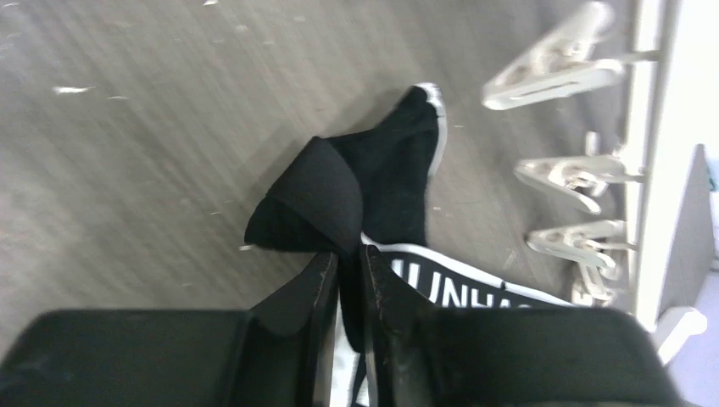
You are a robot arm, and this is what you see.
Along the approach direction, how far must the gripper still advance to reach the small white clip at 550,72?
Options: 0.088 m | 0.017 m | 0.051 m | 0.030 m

0.051 m

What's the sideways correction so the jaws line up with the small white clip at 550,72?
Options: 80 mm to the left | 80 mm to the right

80 mm to the right

